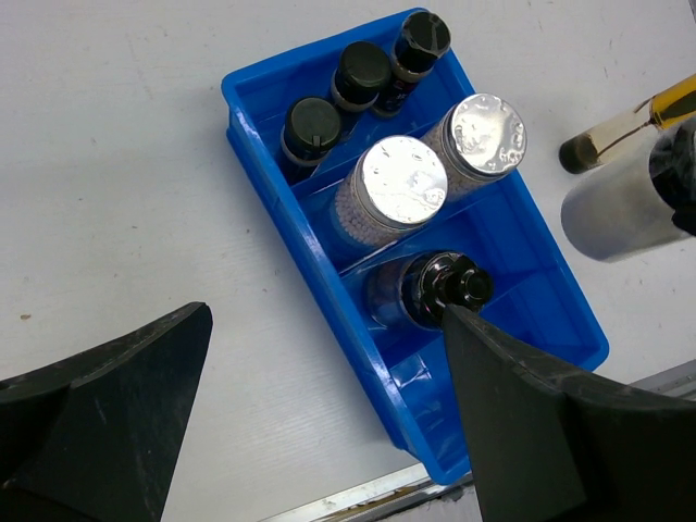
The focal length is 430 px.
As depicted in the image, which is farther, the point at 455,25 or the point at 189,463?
the point at 455,25

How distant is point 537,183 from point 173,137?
1.262 ft

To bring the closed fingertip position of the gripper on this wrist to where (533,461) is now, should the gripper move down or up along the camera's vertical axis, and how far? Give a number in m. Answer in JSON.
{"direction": "down", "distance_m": 0.019}

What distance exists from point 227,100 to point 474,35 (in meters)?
0.325

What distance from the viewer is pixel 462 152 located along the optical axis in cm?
27.4

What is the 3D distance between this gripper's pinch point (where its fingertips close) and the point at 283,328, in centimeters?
24.0

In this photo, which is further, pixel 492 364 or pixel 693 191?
pixel 693 191

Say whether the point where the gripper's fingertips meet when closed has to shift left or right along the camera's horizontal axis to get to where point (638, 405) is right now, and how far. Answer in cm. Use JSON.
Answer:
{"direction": "right", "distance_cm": 4.7}

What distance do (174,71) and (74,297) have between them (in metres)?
0.217

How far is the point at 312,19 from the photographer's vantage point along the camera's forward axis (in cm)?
43.1

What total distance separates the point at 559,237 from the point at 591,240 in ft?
0.659

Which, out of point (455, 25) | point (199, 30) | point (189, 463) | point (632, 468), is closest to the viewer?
point (632, 468)

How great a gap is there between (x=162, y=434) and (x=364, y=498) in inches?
12.72

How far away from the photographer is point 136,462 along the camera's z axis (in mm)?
100

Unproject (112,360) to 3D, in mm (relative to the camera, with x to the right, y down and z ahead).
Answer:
(-50, 21, 93)

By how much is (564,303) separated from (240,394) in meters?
0.296

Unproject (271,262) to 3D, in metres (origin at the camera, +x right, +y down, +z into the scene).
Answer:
(-0.062, -0.002, 0.386)

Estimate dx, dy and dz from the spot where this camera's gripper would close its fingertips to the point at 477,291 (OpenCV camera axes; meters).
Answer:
(0.096, 0.001, 0.130)

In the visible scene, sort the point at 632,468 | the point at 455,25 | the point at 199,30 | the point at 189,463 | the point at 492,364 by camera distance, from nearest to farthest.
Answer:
the point at 632,468, the point at 492,364, the point at 189,463, the point at 199,30, the point at 455,25

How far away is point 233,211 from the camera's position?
15.10 inches

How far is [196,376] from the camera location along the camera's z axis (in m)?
0.138

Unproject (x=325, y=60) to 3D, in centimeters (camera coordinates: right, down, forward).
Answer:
(-1.1, -16.2, 33.6)

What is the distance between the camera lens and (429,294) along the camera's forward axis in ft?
0.966

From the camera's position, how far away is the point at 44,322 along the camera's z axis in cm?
33.3

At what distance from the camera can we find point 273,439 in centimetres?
36.7

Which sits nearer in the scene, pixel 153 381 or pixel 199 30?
pixel 153 381

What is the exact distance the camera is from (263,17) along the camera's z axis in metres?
0.417
